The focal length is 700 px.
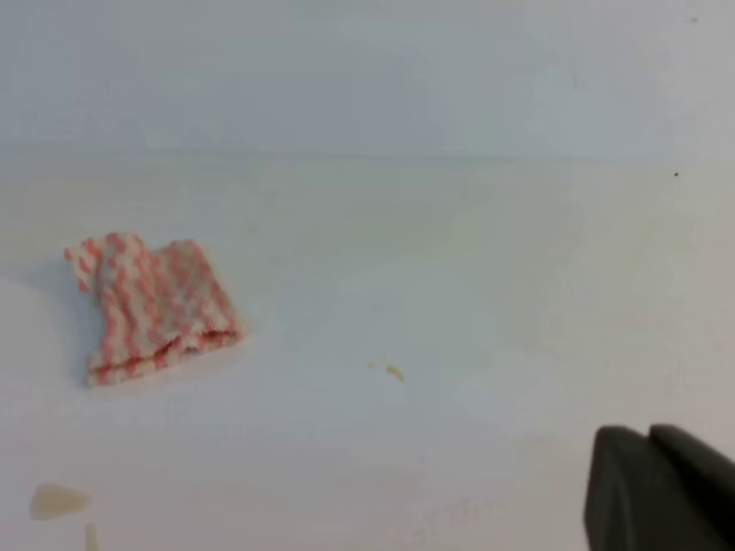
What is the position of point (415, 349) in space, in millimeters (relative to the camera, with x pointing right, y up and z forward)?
(35, -31, 403)

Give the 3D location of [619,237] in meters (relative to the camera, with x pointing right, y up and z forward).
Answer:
(0.190, 0.042, 0.506)

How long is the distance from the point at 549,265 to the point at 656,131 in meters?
0.20

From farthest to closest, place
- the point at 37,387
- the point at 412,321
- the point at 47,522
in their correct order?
the point at 412,321, the point at 37,387, the point at 47,522

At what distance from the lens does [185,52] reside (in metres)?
0.55

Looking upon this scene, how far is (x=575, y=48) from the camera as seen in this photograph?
21.33 inches

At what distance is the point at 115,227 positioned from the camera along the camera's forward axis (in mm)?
494

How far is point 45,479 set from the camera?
1.061 feet

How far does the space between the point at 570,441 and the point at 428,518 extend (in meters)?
0.09

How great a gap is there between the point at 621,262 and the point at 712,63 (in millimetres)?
197

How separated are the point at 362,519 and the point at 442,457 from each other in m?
0.05

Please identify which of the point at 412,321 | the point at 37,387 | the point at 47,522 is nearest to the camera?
the point at 47,522

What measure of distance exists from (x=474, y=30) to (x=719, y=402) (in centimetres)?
32.0

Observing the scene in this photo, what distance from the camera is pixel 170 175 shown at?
1.832 ft

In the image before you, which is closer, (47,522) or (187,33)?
(47,522)

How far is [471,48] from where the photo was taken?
1.782 ft

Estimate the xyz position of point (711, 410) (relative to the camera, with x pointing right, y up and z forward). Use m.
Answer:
(0.188, -0.060, 0.372)

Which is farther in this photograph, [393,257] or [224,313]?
[393,257]

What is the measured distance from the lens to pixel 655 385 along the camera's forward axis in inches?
15.22

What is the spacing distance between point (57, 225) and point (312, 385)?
9.45 inches

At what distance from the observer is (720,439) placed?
0.35 meters

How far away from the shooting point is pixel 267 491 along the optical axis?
0.32m

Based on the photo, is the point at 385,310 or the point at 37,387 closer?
the point at 37,387
